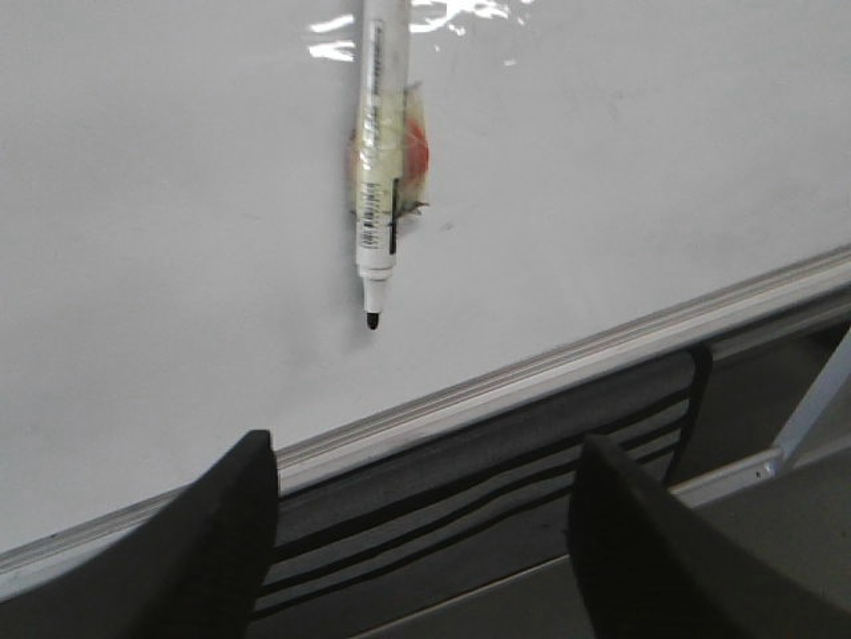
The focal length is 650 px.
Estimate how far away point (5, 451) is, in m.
0.25
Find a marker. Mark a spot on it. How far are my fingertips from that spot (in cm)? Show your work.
Where the fingertips would meet: pixel (424, 479), depth ≈ 11.6 cm
Marker: pixel (379, 165), depth ≈ 22.1 cm
Ahead = object depth − fingertip depth = 22.1 − 11.6 = 10.5 cm
Right of the fingertips ≈ -1.5 cm
Down from the fingertips ≈ -7.6 cm
Total distance = √(ahead² + right² + down²) = √(10.5² + (-1.5)² + (-7.6)²) = 13.0 cm
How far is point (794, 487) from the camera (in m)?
1.03
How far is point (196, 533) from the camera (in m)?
0.08
